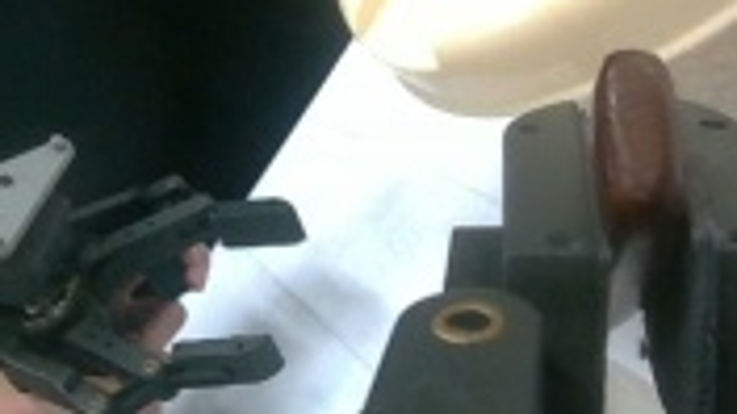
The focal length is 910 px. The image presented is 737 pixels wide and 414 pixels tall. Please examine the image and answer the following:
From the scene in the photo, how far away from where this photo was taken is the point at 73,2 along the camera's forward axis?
45.97 inches

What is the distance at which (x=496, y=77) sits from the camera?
177 millimetres

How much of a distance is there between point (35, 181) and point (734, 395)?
1.207 feet

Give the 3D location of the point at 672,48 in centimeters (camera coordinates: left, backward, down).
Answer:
(-5.6, -15.9, -2.9)

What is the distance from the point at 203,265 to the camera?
18.27 inches

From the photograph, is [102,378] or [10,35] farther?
[10,35]

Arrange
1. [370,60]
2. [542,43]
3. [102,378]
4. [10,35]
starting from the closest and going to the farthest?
[542,43] → [102,378] → [370,60] → [10,35]

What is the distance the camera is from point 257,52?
1262 mm

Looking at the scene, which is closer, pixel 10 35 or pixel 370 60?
pixel 370 60

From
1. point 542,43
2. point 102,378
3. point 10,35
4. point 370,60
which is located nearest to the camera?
point 542,43

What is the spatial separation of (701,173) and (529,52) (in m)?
0.084

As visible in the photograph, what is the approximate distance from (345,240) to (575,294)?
1.418 feet

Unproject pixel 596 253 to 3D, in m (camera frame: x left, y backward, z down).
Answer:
(-0.020, -0.078, 0.004)

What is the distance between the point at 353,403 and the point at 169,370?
86 mm

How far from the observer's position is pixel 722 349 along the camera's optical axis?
7.6 cm

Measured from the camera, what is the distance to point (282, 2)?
1252 millimetres

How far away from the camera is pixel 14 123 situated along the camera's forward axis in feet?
3.918

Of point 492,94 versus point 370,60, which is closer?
point 492,94

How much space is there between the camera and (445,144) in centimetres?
47.5

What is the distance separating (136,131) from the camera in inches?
48.94

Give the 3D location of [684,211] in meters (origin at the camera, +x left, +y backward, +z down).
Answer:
(-0.030, -0.082, 0.001)

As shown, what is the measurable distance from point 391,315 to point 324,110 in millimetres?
216

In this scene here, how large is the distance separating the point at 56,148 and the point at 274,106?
881 mm
